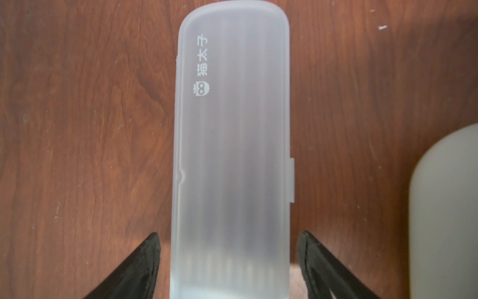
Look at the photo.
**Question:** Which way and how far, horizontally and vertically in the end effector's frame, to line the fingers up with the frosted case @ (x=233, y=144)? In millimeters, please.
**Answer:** 1 right and 38 up

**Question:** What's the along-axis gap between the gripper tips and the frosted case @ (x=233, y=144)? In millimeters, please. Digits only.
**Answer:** 40

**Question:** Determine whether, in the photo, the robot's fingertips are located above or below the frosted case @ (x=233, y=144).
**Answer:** below

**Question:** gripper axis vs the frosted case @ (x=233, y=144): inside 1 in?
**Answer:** nope

